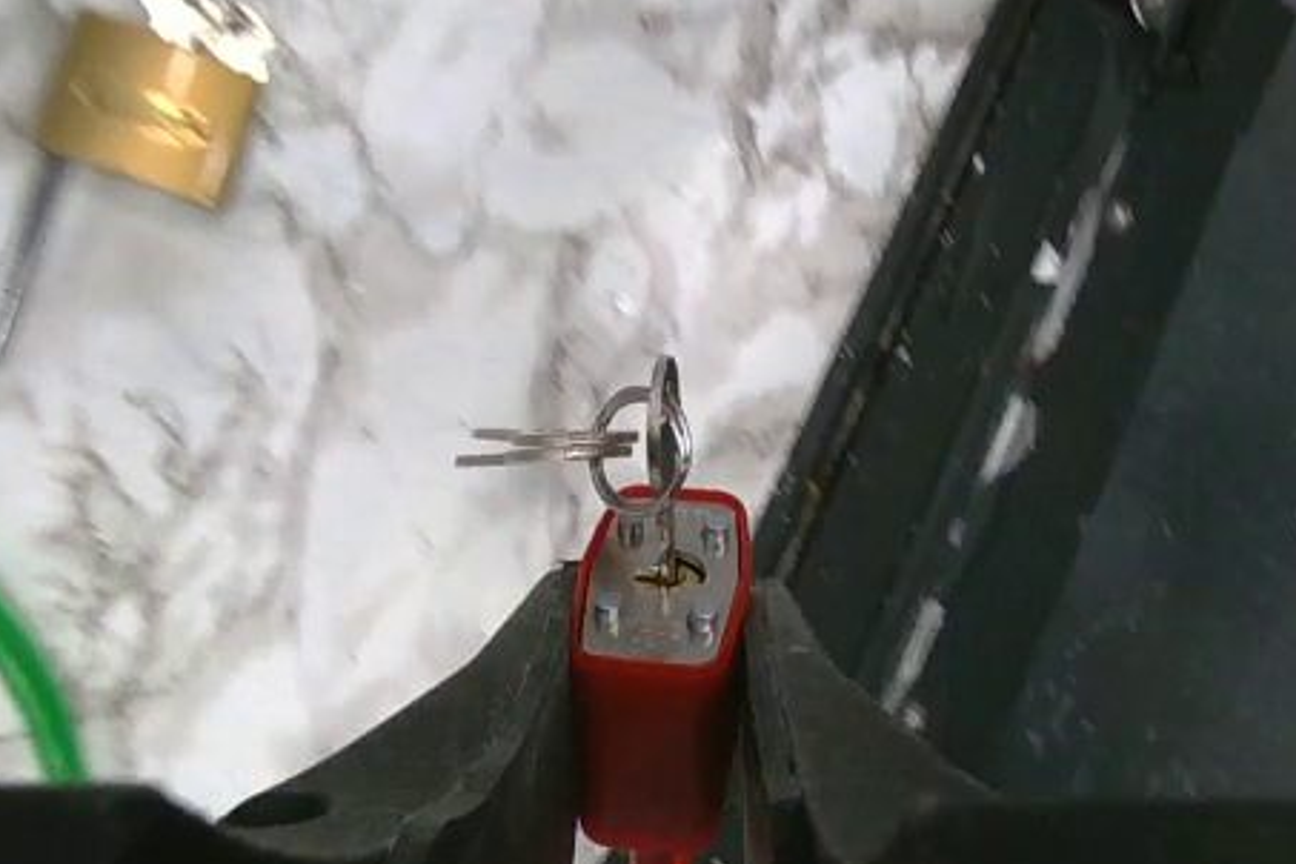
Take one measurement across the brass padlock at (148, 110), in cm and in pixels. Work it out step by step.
Physical span ≈ 4.4 cm
Edges: (126, 175), (171, 43)
Span in the image = sqrt((171 - 126)^2 + (175 - 43)^2) = 139 px
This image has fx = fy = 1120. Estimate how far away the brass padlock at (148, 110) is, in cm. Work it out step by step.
Distance from the camera = focal length * physical span / span in the image = 1120 * 4.4 / 139 = 35.5 cm
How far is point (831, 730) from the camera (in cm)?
9.2
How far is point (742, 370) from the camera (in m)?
0.441
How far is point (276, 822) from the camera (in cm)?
7.1
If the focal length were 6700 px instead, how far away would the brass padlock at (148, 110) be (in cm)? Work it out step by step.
Distance from the camera = focal length * physical span / span in the image = 6700 * 4.4 / 139 = 212.1 cm
